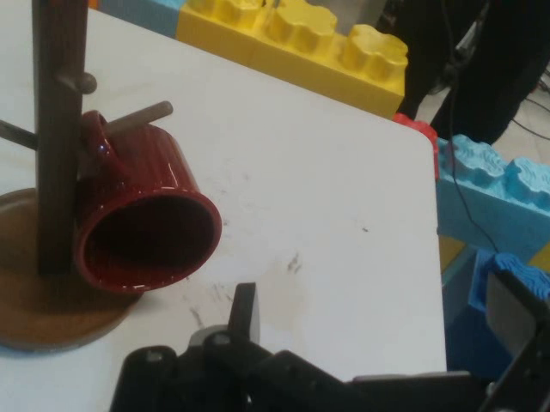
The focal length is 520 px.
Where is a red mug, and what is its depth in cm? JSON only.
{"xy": [149, 229], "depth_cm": 42.7}
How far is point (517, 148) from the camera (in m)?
2.072
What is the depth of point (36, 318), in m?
0.372
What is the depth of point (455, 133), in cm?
131.1
